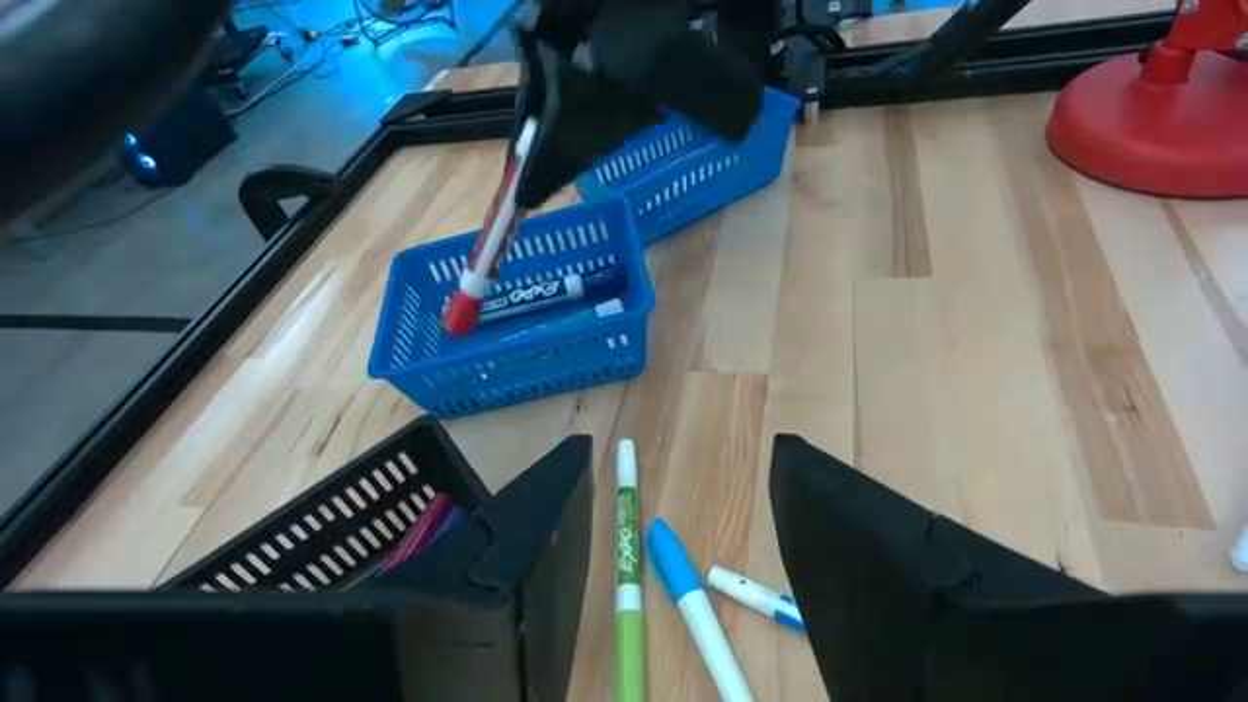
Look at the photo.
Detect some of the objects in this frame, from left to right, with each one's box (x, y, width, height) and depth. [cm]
- blue plastic basket: [369, 199, 286, 218], 33.2 cm
- purple marker: [478, 267, 146, 57], 40.6 cm
- green marker: [616, 439, 29, 263], 24.9 cm
- blue marker: [647, 519, 106, 183], 26.6 cm
- blue marker: [708, 566, 97, 68], 25.0 cm
- red round base: [1047, 51, 201, 148], 39.0 cm

